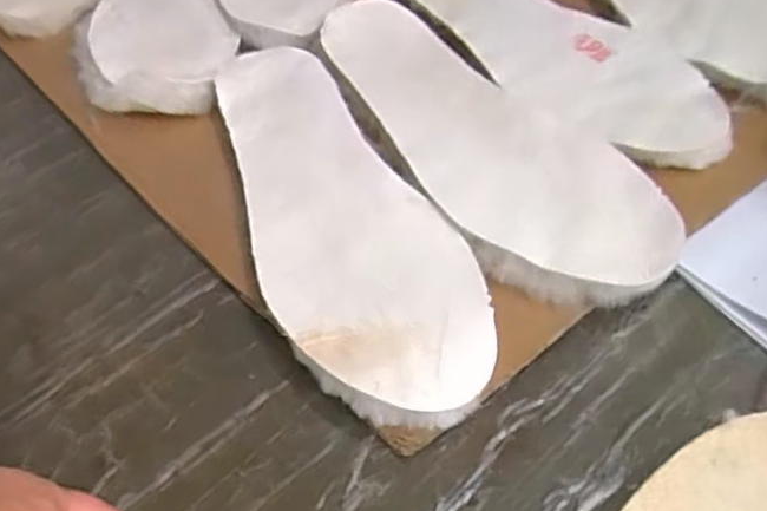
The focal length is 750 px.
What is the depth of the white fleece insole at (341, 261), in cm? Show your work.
Endpoints: (216, 78), (480, 402)
Physical span ≈ 21.6 cm
Span in pixels = √((480 − 216)² + (402 − 78)²) = 418 px
Depth = focal length × physical span / span in pixels = 750 × 21.6 / 418 = 38.8 cm
